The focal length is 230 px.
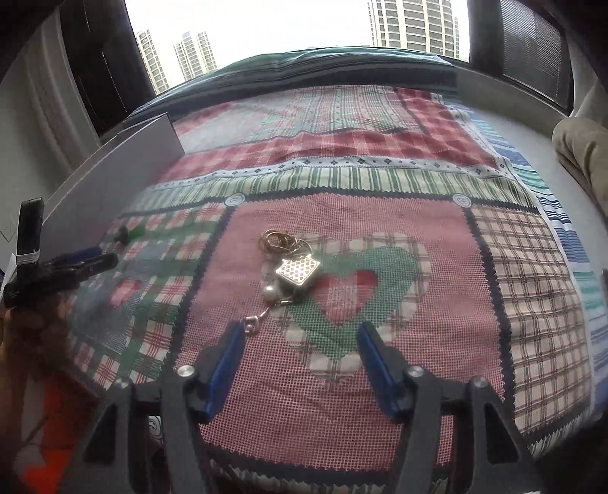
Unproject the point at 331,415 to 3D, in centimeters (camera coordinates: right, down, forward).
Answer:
(1.8, 8.7, 11.1)

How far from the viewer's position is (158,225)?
256 mm

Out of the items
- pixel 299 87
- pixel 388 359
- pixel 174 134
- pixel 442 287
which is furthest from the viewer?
pixel 299 87

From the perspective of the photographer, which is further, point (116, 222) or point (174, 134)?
point (174, 134)

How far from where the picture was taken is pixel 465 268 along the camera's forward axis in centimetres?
15.3

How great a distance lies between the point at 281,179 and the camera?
251mm

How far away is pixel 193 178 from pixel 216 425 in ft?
1.06

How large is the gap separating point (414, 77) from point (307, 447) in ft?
2.51

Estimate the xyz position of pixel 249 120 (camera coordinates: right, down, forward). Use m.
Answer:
(-0.110, -0.310, 0.436)

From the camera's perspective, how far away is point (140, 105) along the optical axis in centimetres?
68.6

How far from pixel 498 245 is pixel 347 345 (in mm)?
171

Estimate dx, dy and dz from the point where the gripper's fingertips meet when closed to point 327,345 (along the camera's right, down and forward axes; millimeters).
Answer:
(16, 16, 9)

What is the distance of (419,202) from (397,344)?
0.14 m

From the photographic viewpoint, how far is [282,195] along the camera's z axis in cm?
23.8

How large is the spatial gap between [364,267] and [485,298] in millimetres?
102

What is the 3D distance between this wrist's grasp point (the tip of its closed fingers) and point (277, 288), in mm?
49

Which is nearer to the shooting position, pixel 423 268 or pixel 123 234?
pixel 423 268

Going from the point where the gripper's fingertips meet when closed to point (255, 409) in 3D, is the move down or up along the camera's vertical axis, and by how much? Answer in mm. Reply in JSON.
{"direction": "down", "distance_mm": 54}

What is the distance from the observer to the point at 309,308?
0.515ft

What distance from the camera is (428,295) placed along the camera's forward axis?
0.14 meters

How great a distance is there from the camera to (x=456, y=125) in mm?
313

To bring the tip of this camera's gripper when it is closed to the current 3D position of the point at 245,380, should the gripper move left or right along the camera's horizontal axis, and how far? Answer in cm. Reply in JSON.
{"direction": "left", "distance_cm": 3.6}

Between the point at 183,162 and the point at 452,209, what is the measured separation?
1.383 feet

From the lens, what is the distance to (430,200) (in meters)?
0.20

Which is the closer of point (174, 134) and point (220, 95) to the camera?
point (174, 134)

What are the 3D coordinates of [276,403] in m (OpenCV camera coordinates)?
(-0.014, 0.084, 0.121)

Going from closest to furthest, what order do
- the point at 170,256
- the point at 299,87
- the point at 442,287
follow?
the point at 442,287 < the point at 170,256 < the point at 299,87
